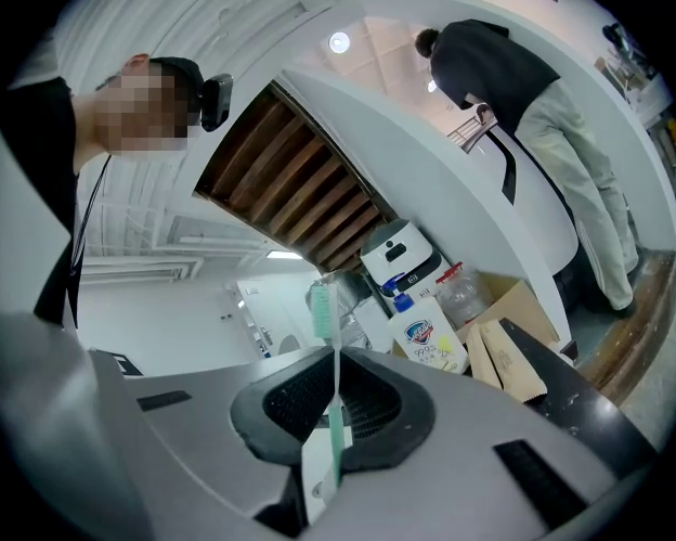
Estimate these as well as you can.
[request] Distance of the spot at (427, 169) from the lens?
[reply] 56.5cm, roughly.
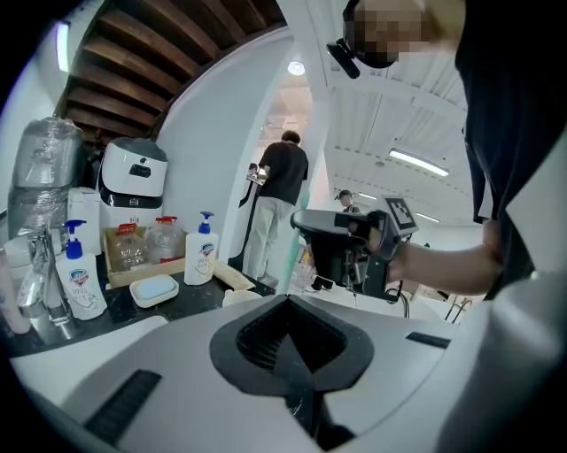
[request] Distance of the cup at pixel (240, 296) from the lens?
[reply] 23.1cm, roughly.
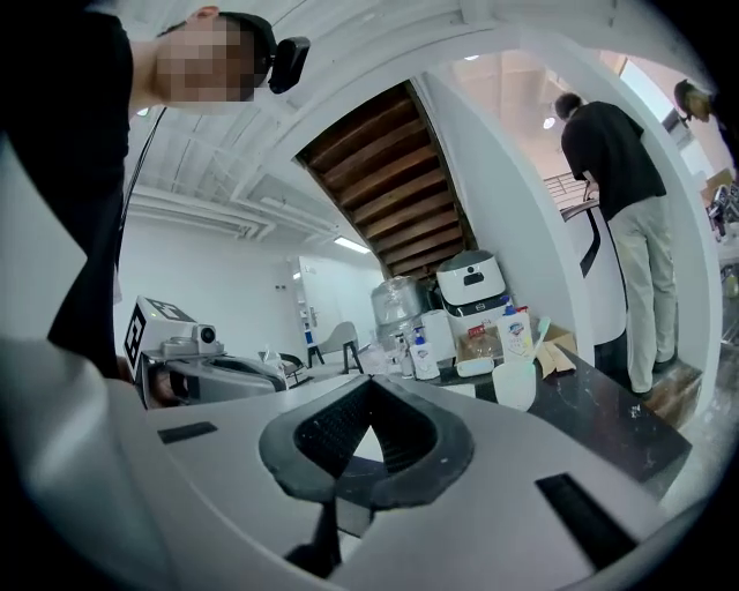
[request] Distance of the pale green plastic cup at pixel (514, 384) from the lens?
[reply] 23.5cm, roughly.
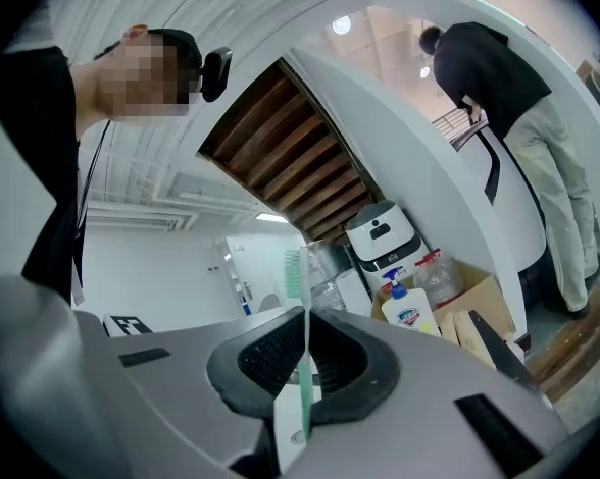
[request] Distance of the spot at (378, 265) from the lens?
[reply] 111.6cm, roughly.
